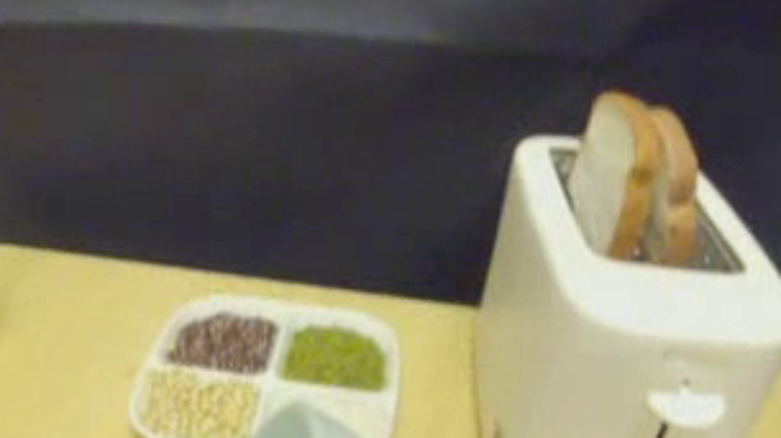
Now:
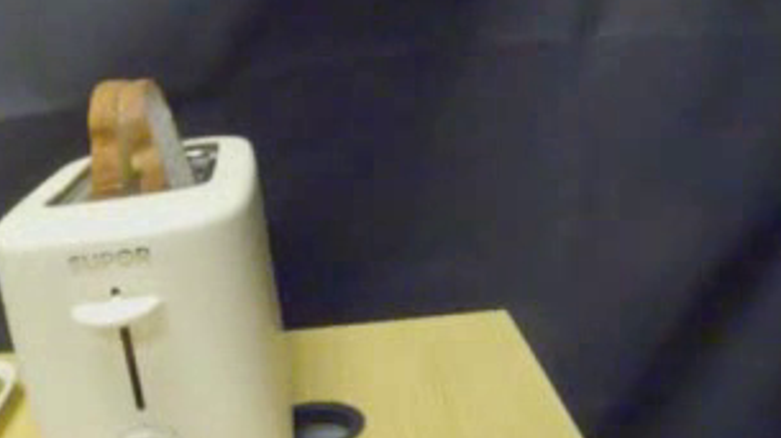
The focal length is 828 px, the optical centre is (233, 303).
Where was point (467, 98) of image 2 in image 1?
out of view
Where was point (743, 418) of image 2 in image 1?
out of view
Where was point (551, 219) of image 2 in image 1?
out of view
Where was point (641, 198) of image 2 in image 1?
out of view
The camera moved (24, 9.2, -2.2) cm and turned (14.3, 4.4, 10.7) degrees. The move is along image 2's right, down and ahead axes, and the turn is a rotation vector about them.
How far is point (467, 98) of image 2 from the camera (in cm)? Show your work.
Match in image 1: out of view, so can't triangulate
Depth ≈ 67.2 cm
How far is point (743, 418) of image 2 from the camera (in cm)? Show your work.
Match in image 1: out of view, so can't triangulate
Depth ≈ 73.1 cm
